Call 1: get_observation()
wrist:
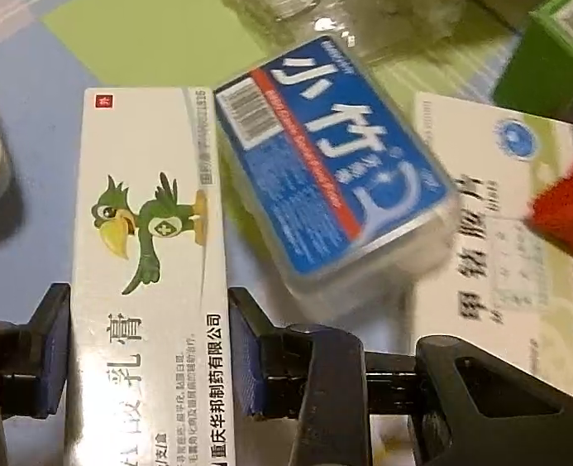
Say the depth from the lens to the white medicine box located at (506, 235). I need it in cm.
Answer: 20.0 cm.
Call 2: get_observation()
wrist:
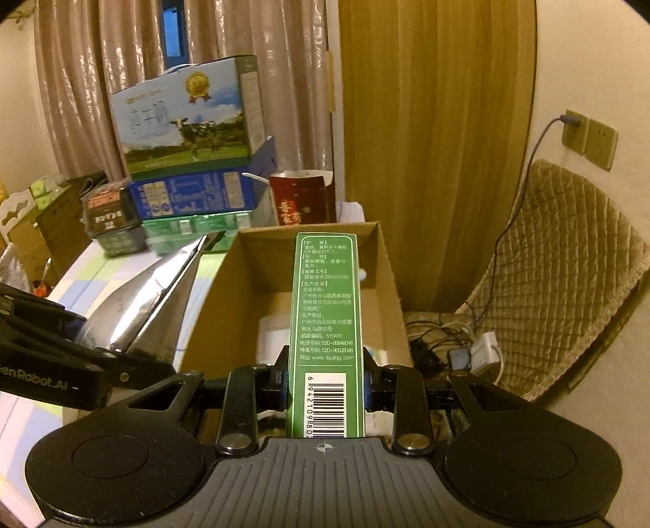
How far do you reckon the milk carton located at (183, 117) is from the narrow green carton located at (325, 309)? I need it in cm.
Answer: 49.3 cm.
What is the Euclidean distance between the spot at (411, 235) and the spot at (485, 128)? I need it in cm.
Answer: 36.5 cm.
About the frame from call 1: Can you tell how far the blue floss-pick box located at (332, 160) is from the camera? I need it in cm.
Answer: 17.6 cm.
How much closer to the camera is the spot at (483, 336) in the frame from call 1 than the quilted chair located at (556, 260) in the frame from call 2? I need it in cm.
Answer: 32.4 cm.
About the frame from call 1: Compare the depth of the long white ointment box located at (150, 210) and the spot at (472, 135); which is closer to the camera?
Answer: The long white ointment box located at (150, 210).
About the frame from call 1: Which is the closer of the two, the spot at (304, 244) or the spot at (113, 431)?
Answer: The spot at (113, 431).
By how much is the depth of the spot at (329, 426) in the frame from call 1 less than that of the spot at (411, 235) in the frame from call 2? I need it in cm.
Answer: 75.5 cm.
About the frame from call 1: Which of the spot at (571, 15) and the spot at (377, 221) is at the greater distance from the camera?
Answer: The spot at (571, 15).
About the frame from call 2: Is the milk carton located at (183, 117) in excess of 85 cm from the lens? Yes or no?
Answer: No.
